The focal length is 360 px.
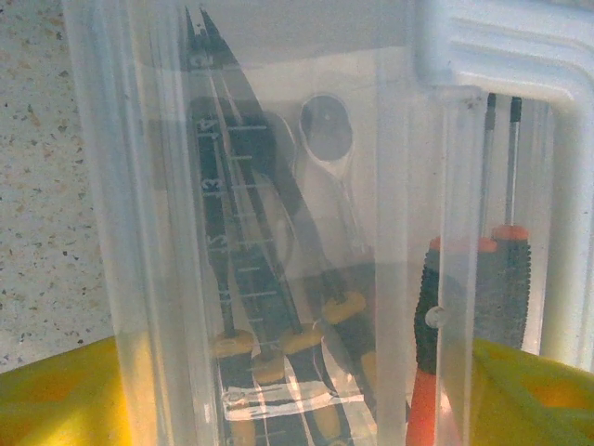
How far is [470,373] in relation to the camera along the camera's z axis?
8.4 cm

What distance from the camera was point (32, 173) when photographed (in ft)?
0.523

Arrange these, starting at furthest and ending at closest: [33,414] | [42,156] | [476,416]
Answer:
1. [42,156]
2. [476,416]
3. [33,414]

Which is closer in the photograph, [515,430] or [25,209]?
[515,430]

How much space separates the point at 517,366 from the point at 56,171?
0.186 metres

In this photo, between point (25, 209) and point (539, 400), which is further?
point (25, 209)

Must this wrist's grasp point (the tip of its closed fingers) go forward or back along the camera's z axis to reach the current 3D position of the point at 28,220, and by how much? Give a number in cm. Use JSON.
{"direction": "forward", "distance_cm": 6.9}

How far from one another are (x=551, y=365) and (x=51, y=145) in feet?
0.638

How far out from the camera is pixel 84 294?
174mm

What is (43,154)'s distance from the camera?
0.160 meters

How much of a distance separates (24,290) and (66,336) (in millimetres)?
29

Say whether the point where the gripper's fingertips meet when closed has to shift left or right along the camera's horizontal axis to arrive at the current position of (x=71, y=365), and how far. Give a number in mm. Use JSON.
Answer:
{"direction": "left", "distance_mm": 47}

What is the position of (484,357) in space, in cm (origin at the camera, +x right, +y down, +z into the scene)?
(4.1, 3.0, 7.9)

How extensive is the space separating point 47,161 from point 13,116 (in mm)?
22

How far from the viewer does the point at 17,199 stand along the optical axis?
159 millimetres

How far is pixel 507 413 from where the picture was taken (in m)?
0.069

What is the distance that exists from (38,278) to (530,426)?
193mm

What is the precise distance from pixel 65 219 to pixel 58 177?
0.065 ft

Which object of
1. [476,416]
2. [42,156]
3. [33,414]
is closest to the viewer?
[33,414]

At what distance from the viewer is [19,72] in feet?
0.499

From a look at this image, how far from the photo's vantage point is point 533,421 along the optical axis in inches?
2.44

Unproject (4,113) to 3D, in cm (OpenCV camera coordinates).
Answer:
(-12.5, -4.6, 15.3)

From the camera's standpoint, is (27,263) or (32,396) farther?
(27,263)

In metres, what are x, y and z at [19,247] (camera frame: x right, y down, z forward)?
(-0.126, 0.011, 0.163)

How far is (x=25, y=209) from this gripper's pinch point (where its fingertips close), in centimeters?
14.7

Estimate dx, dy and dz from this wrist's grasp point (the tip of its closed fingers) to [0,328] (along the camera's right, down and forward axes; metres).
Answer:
(-0.139, 0.015, 0.073)

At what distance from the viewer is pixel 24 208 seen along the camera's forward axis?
16.1cm
